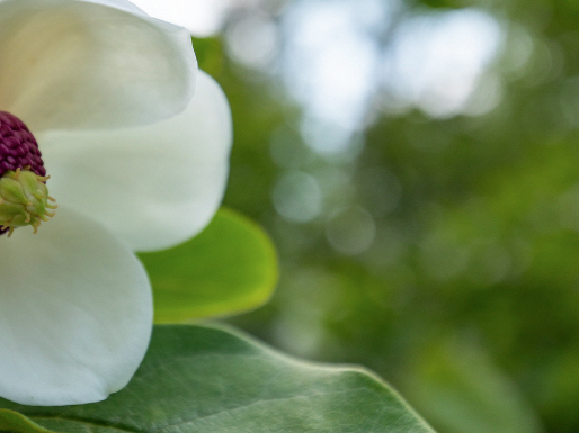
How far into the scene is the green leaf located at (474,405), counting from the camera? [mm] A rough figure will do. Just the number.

427

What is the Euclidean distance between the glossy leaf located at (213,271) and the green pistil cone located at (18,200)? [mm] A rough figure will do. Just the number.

67

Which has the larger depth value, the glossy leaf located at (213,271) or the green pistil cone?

glossy leaf

